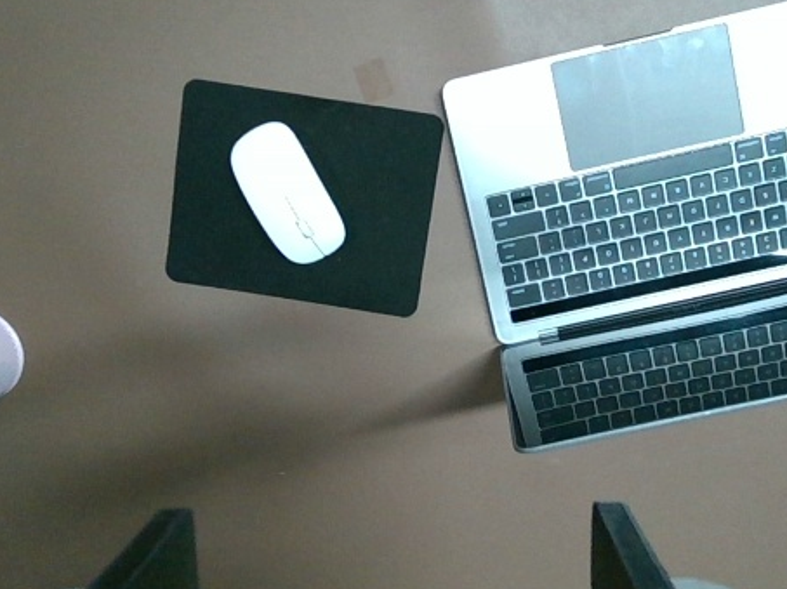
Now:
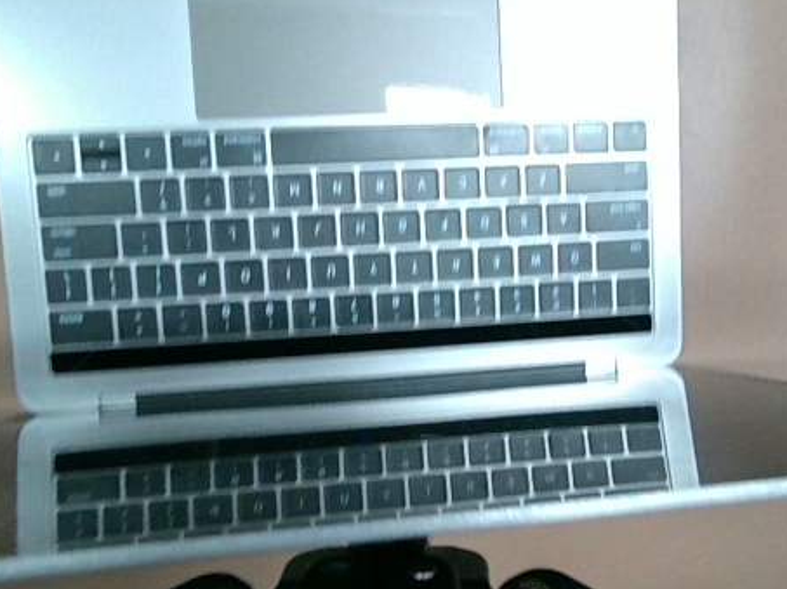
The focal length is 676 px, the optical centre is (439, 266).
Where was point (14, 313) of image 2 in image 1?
[489, 293]
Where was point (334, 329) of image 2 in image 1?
[661, 275]
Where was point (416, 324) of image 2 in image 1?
[708, 265]
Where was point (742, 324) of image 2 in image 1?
out of view
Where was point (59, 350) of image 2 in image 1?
[514, 309]
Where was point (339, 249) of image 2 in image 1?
[659, 229]
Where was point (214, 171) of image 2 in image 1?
[584, 198]
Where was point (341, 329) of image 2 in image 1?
[665, 274]
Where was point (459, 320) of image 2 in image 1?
[733, 259]
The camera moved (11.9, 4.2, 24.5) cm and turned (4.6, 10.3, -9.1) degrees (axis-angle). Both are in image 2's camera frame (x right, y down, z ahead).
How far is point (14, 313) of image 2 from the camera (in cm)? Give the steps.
In image 1: (489, 293)
Lens distortion: small
Without the rotation = (489, 293) rotated by (-4.6, -10.3, 9.1) degrees = (358, 346)
Shift in x = 358 − 14 = 344 px
Pixels from centre = 358 − 439 = -81 px
Depth = (focal length × move right − pixels from centre × move ahead) / shift = (676 × 11.9 − (-81) × 24.5) / 344 = (8044.4 − (-1984.5)) / 344 = 10028.9 / 344 = 29.2 cm
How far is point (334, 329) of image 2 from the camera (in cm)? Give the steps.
In image 1: (661, 275)
Lens distortion: small
Without the rotation = (661, 275) rotated by (-4.6, -10.3, 9.1) degrees = (526, 352)
Shift in x = 526 − 334 = 192 px
Pixels from centre = 526 − 439 = 87 px
Depth = (focal length × move right − pixels from centre × move ahead) / shift = (676 × 11.9 − 87 × 24.5) / 192 = (8044.4 − 2131.5) / 192 = 5912.9 / 192 = 30.8 cm
